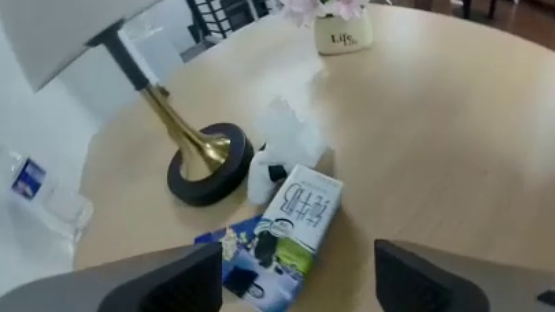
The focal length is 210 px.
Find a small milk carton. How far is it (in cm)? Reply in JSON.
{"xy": [291, 229], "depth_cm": 15.0}
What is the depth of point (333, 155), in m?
0.243
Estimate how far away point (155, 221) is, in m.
0.248
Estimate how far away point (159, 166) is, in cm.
31.9
